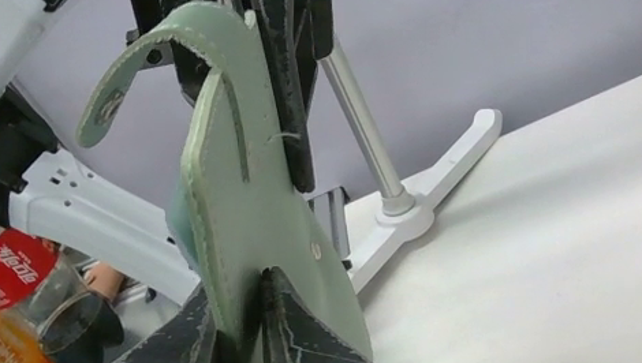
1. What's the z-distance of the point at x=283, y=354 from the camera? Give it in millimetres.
89 millimetres
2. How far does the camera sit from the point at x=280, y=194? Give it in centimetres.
15.6 centimetres
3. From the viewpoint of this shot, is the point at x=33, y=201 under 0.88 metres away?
Yes
